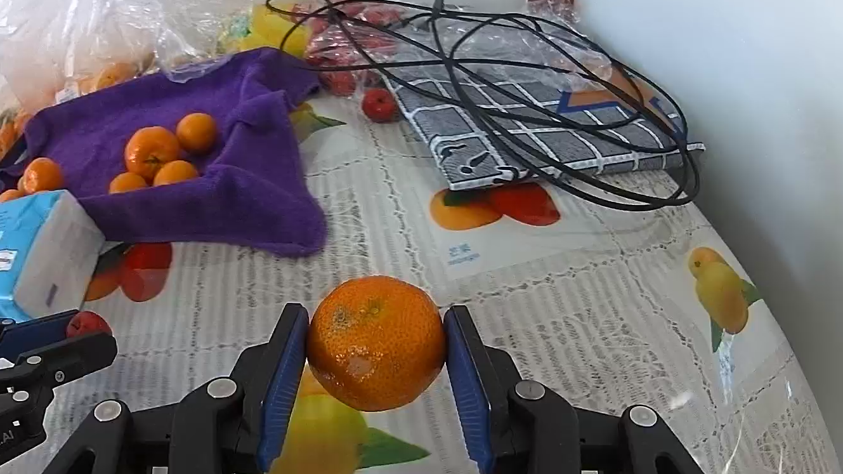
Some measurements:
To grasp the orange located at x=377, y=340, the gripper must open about 40 millimetres.
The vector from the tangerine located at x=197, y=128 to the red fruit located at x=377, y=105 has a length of 141 millimetres.
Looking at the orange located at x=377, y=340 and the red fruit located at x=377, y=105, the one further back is the red fruit.
